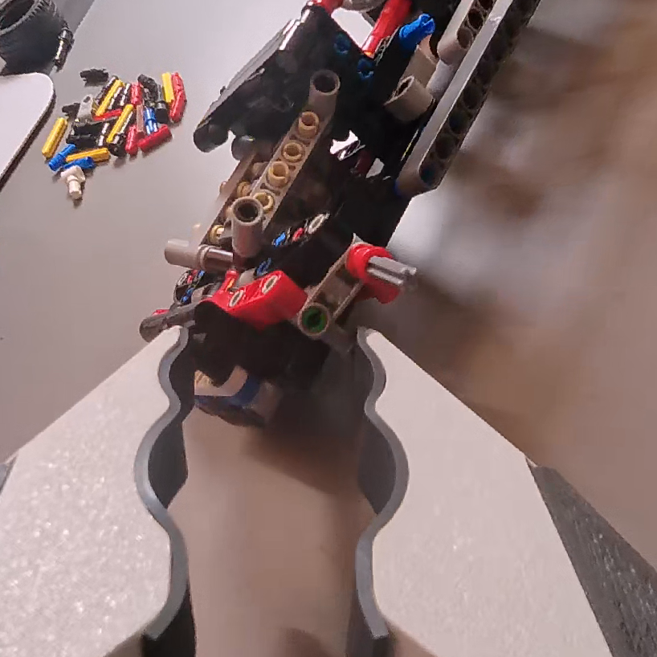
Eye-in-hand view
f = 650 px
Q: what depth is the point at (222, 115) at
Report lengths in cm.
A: 16.3 centimetres.
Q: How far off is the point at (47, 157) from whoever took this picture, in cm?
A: 32.0 centimetres.
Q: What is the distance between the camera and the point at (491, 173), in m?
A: 0.221 metres.
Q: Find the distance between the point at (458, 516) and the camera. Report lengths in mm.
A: 85 millimetres.
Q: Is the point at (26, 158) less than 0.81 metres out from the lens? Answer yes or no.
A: Yes.
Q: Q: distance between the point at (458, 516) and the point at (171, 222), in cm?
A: 20.7 centimetres.
